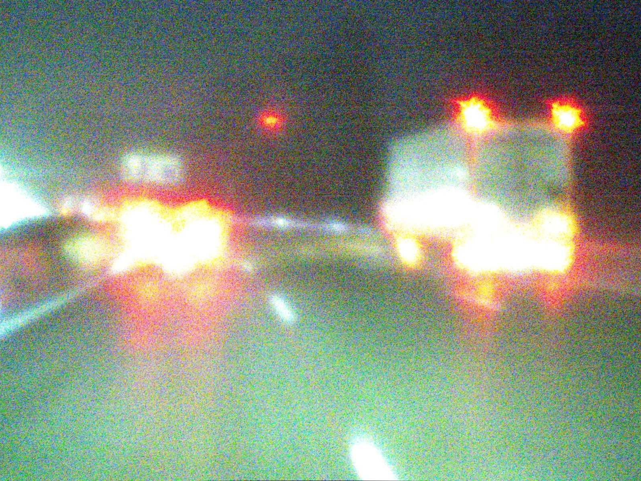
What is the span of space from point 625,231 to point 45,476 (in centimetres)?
2563

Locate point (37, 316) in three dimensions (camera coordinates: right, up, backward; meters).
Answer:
(-4.38, -1.17, -21.17)

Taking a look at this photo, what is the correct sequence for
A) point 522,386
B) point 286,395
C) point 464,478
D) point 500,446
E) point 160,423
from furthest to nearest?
point 522,386 > point 286,395 > point 160,423 > point 500,446 > point 464,478

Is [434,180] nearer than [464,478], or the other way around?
[464,478]

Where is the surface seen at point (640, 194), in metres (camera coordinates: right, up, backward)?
(7.46, 1.06, -32.08)

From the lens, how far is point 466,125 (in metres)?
32.1

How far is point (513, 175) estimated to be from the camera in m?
32.1

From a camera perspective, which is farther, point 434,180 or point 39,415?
point 434,180

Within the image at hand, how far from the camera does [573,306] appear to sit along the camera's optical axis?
3230cm

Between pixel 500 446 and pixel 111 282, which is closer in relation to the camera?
pixel 500 446

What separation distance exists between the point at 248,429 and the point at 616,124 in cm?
2375

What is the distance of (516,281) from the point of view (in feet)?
106

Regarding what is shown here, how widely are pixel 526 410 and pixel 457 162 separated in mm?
21617

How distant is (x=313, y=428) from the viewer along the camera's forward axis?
9843mm

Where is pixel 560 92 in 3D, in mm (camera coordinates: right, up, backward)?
(5590, 3426, -32062)

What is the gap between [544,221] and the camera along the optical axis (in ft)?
106

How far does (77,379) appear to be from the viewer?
41.5ft

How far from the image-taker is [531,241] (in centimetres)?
3225

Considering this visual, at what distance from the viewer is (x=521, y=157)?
32.1m

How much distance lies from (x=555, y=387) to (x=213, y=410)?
315 centimetres

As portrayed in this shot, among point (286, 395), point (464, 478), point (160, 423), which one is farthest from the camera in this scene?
point (286, 395)

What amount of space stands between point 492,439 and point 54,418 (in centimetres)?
332

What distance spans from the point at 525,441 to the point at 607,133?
2378cm
